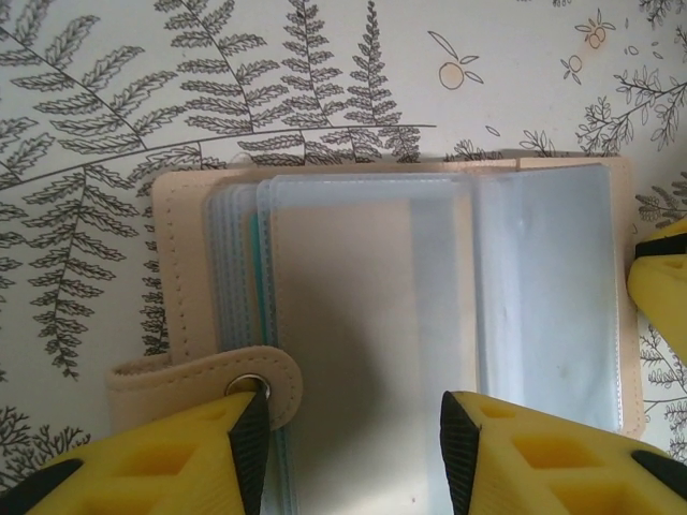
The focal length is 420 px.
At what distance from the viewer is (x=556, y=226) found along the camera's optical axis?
0.131 meters

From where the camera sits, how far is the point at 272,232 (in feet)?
0.310

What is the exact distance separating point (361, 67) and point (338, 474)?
0.346 ft

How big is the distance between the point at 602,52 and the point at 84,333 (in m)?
0.181

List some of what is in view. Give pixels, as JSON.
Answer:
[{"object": "clear sleeves", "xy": [538, 289]}]

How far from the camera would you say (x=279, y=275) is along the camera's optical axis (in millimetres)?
96

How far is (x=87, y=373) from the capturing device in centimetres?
9.1

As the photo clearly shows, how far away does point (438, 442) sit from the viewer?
114 millimetres

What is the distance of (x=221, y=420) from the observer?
77 millimetres

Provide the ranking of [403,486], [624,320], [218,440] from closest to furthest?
[218,440] → [403,486] → [624,320]

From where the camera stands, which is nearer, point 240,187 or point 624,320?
point 240,187

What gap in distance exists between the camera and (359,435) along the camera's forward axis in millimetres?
104

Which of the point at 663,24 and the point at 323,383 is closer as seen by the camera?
the point at 323,383

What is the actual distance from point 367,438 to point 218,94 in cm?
9.2

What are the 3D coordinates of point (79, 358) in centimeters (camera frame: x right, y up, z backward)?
(-5.8, -2.2, -9.0)

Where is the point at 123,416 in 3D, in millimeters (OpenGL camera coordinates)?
(-46, -33, -86)

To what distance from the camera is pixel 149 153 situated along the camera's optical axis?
0.093 metres
